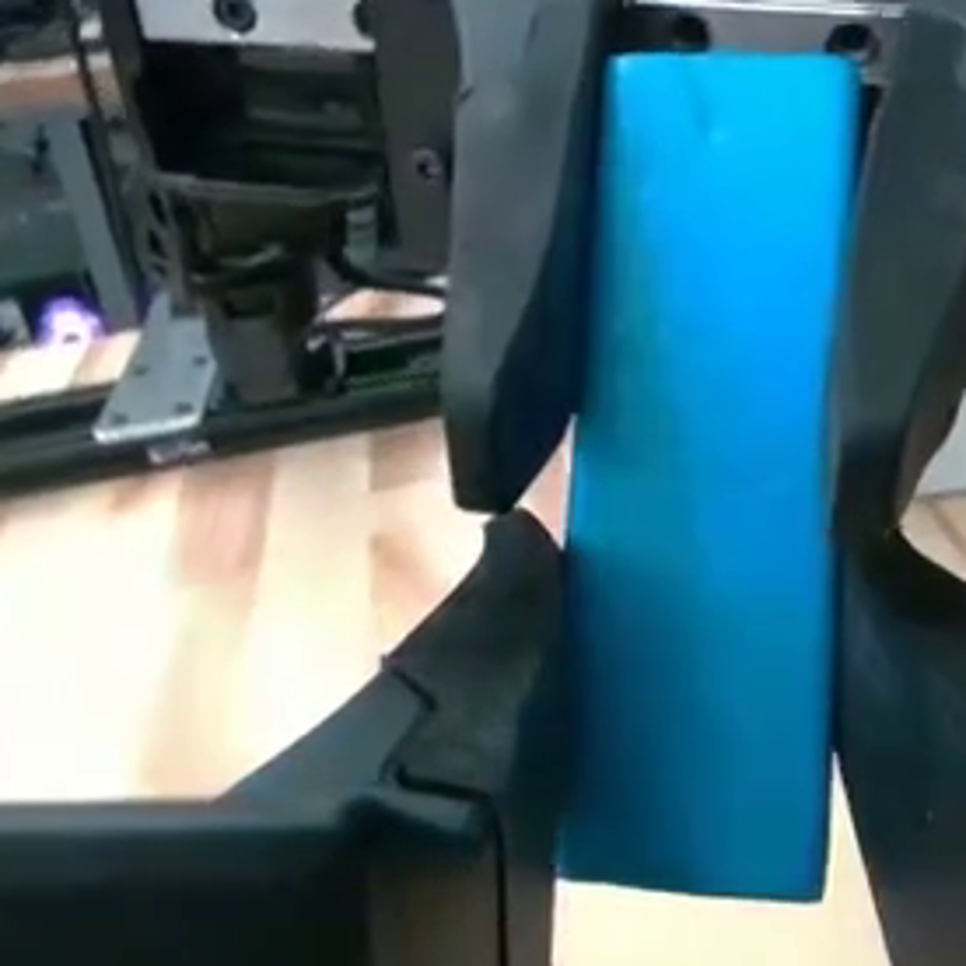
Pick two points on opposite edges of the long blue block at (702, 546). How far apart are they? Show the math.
Physical size ≈ 7.5 cm
Endpoints: (686, 889), (725, 57)
Size in pixels = √((725 - 686)² + (889 - 57)²) = 833 px
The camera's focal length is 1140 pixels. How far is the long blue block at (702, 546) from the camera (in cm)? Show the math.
Distance = focal length · physical size / size in pixels = 1140 · 7.5 / 833 = 10.3 cm
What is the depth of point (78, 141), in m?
1.874
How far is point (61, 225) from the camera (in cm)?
232.9
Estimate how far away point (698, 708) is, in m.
0.097
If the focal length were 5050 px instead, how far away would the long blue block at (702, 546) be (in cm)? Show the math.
Distance = focal length · physical size / size in pixels = 5050 · 7.5 / 833 = 45.5 cm
